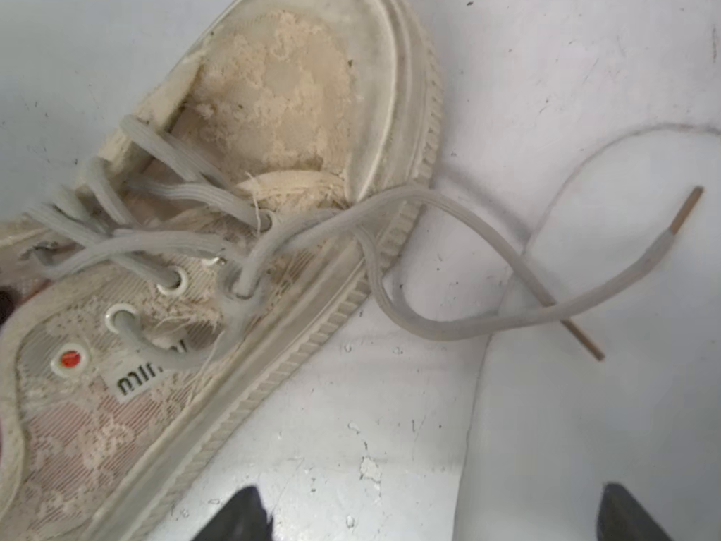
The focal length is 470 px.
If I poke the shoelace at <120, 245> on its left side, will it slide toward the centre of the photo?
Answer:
yes
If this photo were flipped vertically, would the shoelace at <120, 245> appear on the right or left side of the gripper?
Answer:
left
